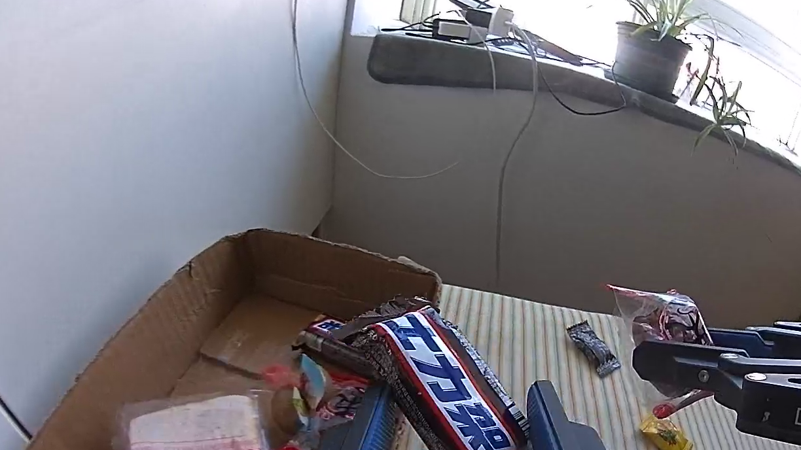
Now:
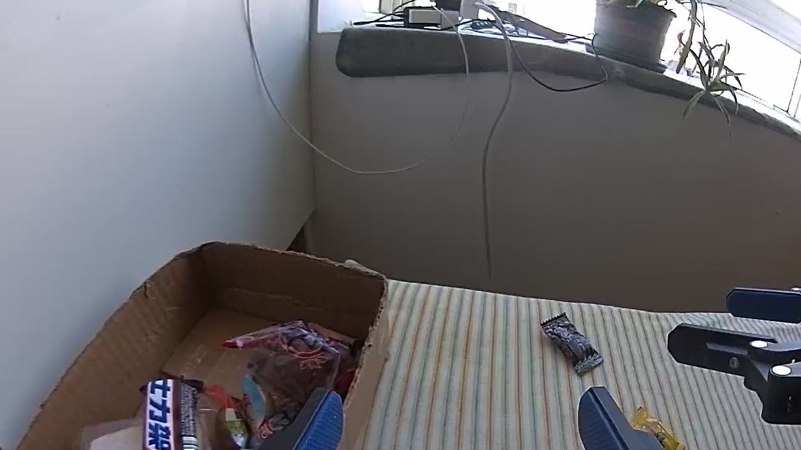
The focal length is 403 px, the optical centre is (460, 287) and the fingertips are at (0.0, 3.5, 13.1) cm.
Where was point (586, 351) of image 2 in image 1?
[606, 356]
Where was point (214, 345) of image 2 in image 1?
[254, 331]
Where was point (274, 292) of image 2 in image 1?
[317, 282]
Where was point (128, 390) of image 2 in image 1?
[164, 369]
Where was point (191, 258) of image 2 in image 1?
[235, 242]
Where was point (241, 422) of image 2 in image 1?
[302, 400]
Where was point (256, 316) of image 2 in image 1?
[295, 305]
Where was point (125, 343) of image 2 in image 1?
[167, 321]
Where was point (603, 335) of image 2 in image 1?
[619, 342]
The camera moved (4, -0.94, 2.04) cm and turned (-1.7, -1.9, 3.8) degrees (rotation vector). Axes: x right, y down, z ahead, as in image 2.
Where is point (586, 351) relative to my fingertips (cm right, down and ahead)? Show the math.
Match in image 1: (606, 356)
Lens distortion: too large to triangulate
Depth ≈ 29.3 cm
Right of the camera ≈ 9.5 cm
Down from the camera ≈ 4.9 cm
Offset = (right, down, depth) - fingertips = (9.5, 4.9, 29.3) - (0.0, 3.5, 13.1) = (9.5, 1.4, 16.2) cm
Would the fingertips close on that exact spot? no
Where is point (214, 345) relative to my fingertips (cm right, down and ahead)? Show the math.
Match in image 1: (254, 331)
Lens distortion: too large to triangulate
Depth ≈ 25.6 cm
Right of the camera ≈ -18.3 cm
Down from the camera ≈ 4.3 cm
Offset = (right, down, depth) - fingertips = (-18.3, 4.3, 25.6) - (0.0, 3.5, 13.1) = (-18.3, 0.8, 12.5) cm
Would the fingertips close on that exact spot? no
